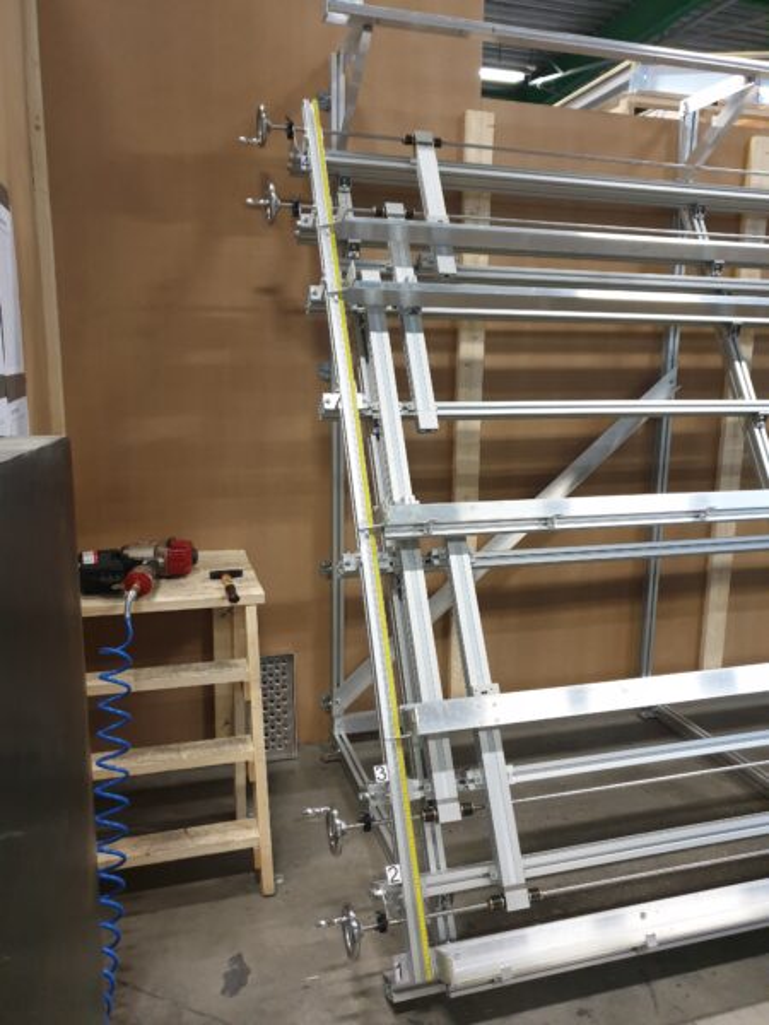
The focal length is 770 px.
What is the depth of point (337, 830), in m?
1.971
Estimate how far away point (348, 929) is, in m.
1.885
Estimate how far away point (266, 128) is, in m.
2.319
